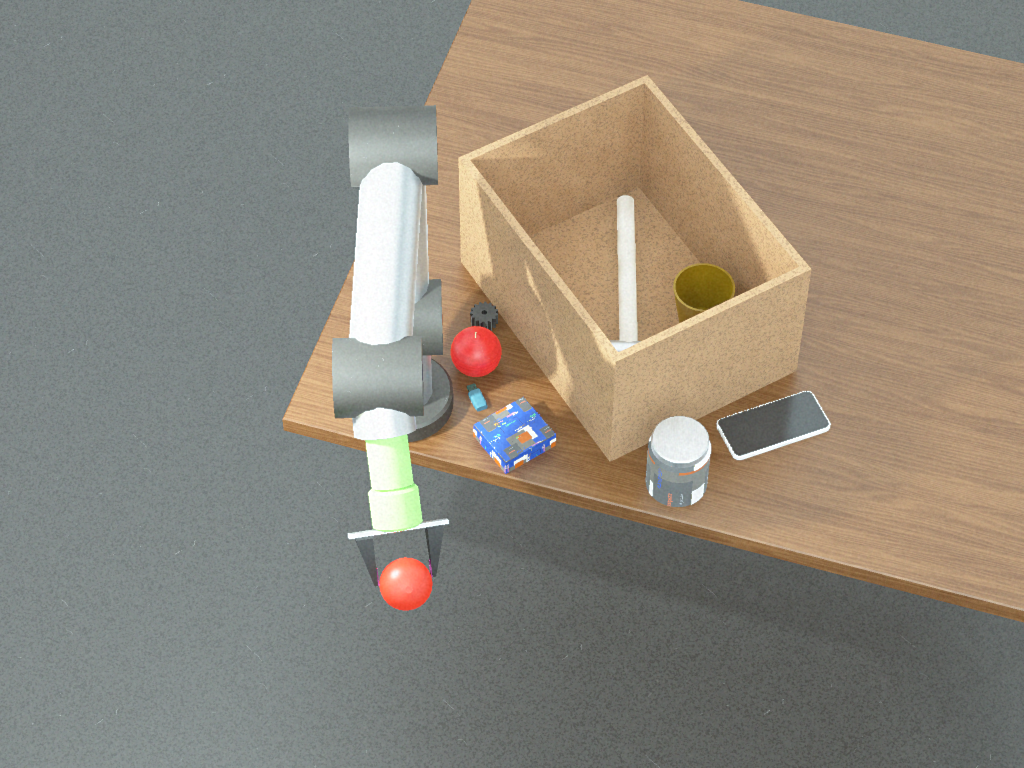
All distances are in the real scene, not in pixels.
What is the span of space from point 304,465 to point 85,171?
2.492 ft

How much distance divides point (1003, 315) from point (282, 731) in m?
1.249

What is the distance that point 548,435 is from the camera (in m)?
3.506

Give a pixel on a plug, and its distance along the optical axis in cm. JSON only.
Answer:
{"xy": [476, 397], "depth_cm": 356.6}

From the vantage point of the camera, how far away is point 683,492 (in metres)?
3.438

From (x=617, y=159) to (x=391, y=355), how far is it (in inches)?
26.35

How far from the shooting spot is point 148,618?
411.6 centimetres

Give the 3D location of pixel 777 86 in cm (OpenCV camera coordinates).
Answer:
(39.5, -44.3, 392.3)

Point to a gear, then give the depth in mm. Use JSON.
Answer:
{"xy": [484, 315], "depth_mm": 3638}

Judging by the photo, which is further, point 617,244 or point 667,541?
point 667,541

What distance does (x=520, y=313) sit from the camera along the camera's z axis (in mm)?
3587

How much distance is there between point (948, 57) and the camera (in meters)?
3.959

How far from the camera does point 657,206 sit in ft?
12.365

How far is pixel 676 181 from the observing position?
144.54 inches

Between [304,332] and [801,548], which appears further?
[304,332]

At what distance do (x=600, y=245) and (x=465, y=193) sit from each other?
0.251m

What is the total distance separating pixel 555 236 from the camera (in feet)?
12.287

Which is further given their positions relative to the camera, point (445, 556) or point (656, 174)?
point (445, 556)

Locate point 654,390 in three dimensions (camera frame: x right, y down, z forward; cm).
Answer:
(18.6, 0.8, 344.2)
